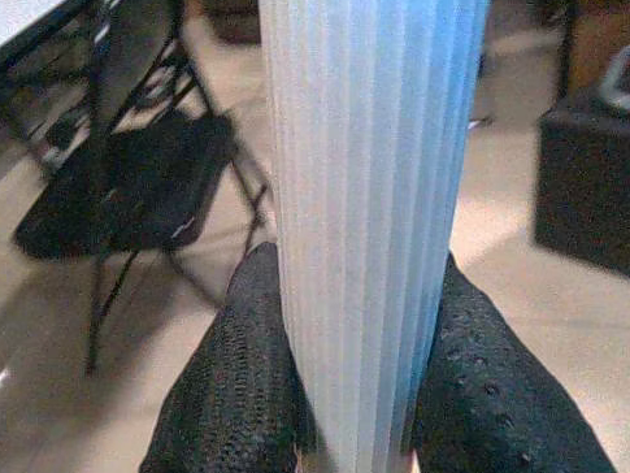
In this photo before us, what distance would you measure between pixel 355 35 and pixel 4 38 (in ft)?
2.321

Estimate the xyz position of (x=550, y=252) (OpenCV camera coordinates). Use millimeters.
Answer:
(455, 31, 1030)

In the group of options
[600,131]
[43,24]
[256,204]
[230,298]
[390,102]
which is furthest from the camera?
[256,204]

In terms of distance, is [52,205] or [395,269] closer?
[395,269]

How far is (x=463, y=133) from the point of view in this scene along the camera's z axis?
0.203 feet

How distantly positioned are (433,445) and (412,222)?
0.030 metres

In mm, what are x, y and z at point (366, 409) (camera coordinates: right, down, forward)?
(7, 23, 71)

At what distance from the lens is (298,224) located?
63mm

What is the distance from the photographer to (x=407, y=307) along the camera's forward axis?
64 millimetres

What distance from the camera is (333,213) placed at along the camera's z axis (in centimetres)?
6.0

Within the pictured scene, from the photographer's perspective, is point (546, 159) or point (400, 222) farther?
point (546, 159)

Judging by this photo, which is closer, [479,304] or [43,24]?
[479,304]

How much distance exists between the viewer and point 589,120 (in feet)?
2.803

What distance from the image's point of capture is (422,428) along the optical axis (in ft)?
0.233

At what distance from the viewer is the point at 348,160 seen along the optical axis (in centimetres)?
5.8

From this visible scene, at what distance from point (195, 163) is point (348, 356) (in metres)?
0.870

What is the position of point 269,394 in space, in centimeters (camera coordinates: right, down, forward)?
(-0.6, 1.9, 6.5)

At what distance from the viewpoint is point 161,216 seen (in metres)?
0.823

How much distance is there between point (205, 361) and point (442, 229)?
3.5cm

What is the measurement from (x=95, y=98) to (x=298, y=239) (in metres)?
0.644

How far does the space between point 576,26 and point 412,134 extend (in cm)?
119.8

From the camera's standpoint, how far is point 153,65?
0.847 meters

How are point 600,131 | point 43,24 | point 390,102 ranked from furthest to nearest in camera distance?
1. point 600,131
2. point 43,24
3. point 390,102
